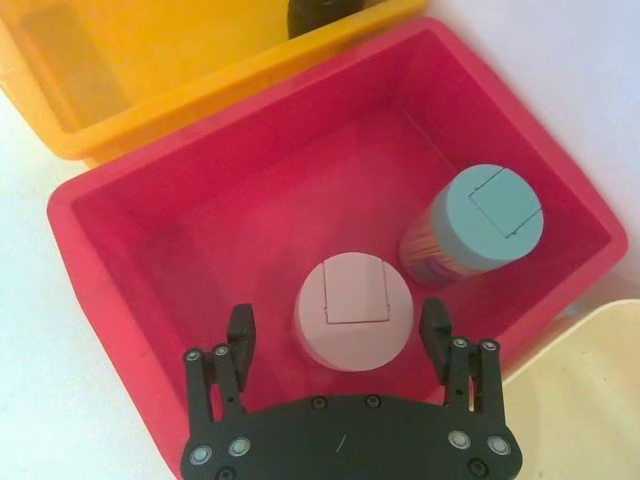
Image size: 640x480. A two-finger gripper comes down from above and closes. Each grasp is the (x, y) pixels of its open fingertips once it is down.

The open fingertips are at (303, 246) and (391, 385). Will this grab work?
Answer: Yes

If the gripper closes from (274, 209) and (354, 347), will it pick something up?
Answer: No

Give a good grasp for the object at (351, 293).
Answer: [[313, 249], [376, 383]]

